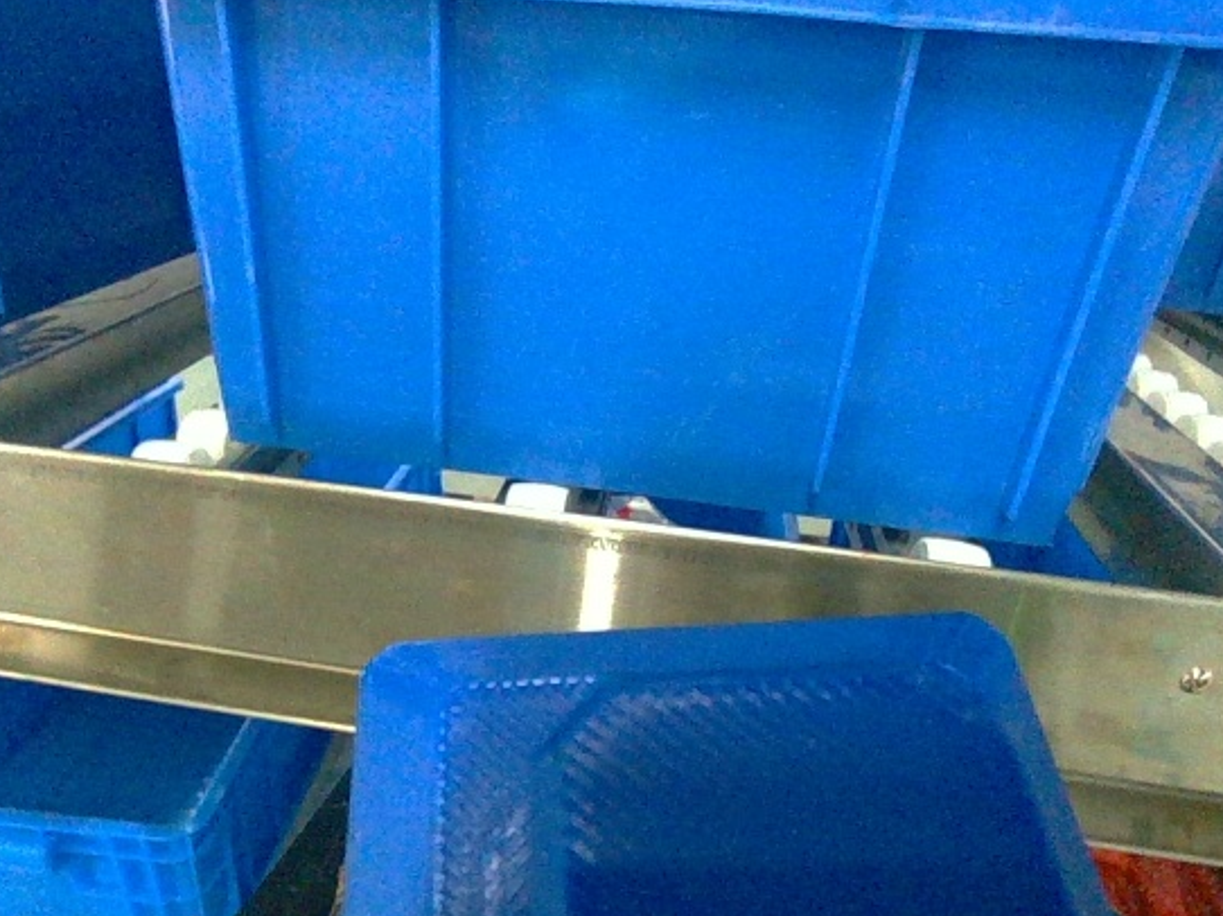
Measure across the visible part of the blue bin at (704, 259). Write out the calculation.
Actual size ≈ 30.3 cm
Edges: (204, 259), (1174, 259)
Apparent size = 1174 - 204 = 970 px
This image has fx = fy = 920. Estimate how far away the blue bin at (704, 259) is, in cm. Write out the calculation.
Depth = focal length * actual size / apparent size = 920 * 30.3 / 970 = 28.7 cm
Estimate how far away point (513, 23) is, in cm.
25.7
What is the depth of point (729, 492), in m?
0.323
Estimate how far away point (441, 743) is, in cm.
6.7
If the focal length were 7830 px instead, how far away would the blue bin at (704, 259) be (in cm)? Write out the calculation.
Depth = focal length * actual size / apparent size = 7830 * 30.3 / 970 = 244.6 cm
